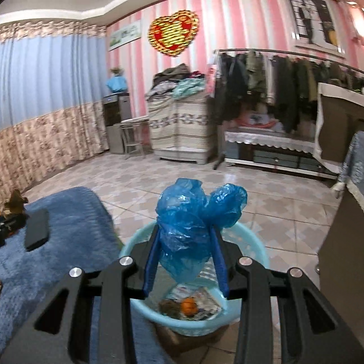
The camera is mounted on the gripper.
Which of the crumpled blue plastic bag seen at column 193, row 221 and the orange peel seen at column 188, row 305 is the camera farther from?
Answer:
orange peel
Tell me the distance from the viewpoint to the basket seen at column 254, row 252. (Unit: millimetres) Just the number.
Answer:
280
Find the depth of point column 169, row 131. (Unit: millimetres) Just the number.
Answer:
2010
From this vantage point, how far off is point column 323, row 257? (Unit: millimetres) Just the number.
Answer:
555
Distance of the basket seen at column 254, row 252 relative to the crumpled blue plastic bag seen at column 193, row 221? (Unit: millimetres) Just the number.
Answer:
241
From the camera's viewpoint, is point column 306, row 248 closer in than point column 51, row 159? (Y/N)
Answer:
Y.
Is point column 302, row 109 farther from the camera than point column 231, row 165? (Y/N)
Answer:
N.
Find the depth of point column 52, row 156. (Unit: millimetres) Just the number.
Answer:
2098
